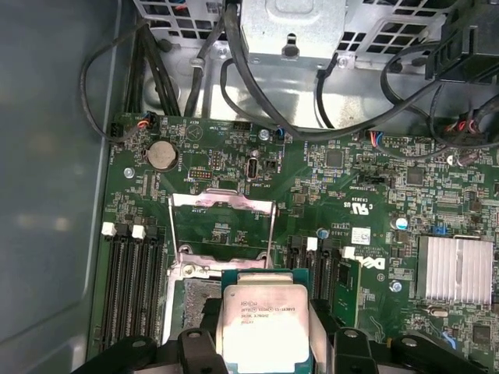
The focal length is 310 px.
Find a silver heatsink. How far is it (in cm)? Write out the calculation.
Position in the image: (454, 269)
Opposite edges: (418, 268), (492, 272)
Apparent size = √((492 - 418)² + (272 - 268)²) = 74 px
Actual size ≈ 4.6 cm
Distance = focal length × actual size / apparent size = 310 × 4.6 / 74 = 19.3 cm
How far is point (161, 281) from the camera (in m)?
0.216
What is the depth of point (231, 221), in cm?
21.9
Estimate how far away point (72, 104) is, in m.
0.179
